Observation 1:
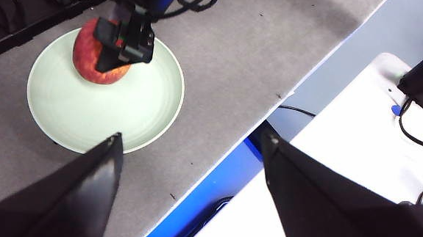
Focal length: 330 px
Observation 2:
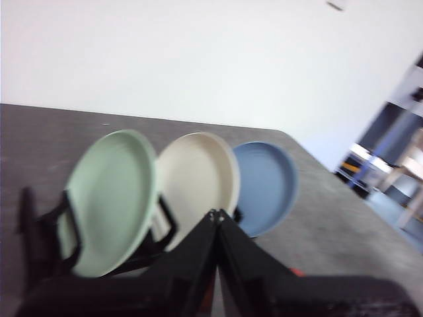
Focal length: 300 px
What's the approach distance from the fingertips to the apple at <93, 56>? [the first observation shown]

27.6 cm

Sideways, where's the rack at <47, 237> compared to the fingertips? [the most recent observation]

Left: 23.6 cm

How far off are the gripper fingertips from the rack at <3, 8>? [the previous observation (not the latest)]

44.8 cm

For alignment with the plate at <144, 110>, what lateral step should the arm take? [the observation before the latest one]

Left: 6.5 cm

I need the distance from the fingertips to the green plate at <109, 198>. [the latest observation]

34.3 cm

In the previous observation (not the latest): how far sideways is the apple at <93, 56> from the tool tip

Left: 12.2 cm

